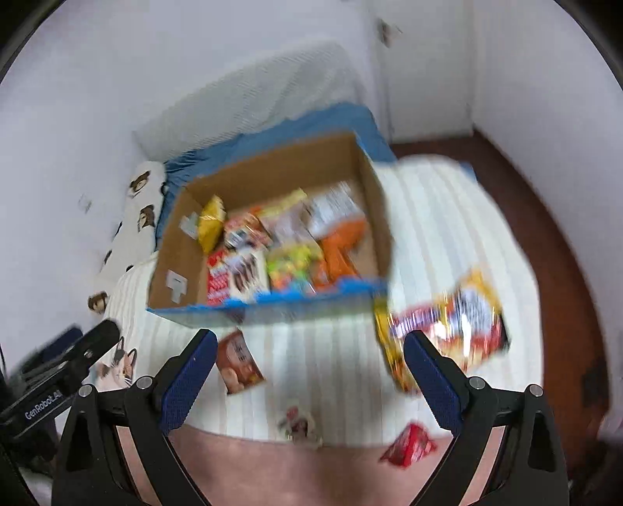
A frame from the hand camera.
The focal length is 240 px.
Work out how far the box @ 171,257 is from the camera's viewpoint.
approx. 0.366 m
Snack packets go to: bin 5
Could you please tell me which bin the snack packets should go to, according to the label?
The snack packets should go to bin 5.
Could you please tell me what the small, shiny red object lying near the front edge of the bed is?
It appears to be a small red snack packet.
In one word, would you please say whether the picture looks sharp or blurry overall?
Blurry
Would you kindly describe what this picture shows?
A robot gripper is held over a bed with a striped cover, where an open cardboard box full of colourful packets sits with a few more packets scattered around it.
